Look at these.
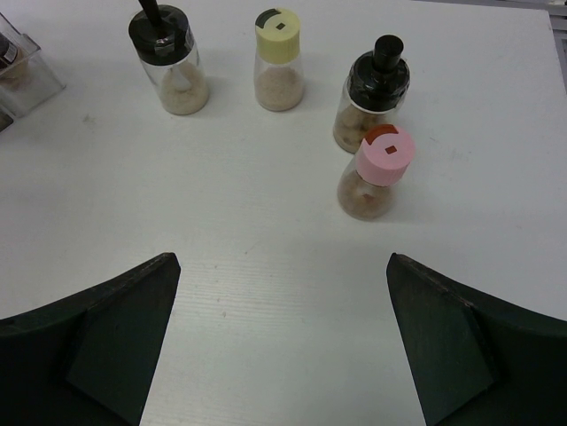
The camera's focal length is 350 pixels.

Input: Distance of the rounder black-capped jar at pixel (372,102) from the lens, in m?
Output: 0.33
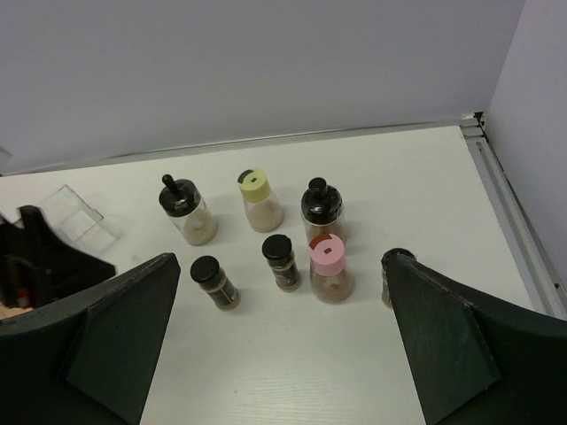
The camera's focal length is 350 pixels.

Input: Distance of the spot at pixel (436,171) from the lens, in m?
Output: 0.62
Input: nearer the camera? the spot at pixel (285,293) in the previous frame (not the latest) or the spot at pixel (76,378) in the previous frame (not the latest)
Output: spot at pixel (76,378) in the previous frame (not the latest)
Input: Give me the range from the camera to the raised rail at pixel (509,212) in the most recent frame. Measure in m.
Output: 0.56
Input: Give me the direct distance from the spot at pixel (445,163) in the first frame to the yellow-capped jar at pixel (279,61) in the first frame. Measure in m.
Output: 0.23
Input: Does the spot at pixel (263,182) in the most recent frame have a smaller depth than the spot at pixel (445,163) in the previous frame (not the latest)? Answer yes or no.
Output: No.
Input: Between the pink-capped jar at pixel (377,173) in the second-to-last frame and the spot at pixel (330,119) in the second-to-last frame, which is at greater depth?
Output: spot at pixel (330,119) in the second-to-last frame
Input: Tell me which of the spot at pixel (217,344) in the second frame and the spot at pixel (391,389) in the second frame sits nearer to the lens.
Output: spot at pixel (391,389) in the second frame
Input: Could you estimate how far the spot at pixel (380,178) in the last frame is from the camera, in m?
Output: 0.63
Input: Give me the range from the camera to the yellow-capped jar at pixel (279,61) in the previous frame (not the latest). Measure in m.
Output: 0.37
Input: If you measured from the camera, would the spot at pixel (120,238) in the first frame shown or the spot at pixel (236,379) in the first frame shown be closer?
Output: spot at pixel (236,379) in the first frame shown
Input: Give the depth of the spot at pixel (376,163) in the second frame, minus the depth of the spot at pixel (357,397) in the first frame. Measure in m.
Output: 0.33
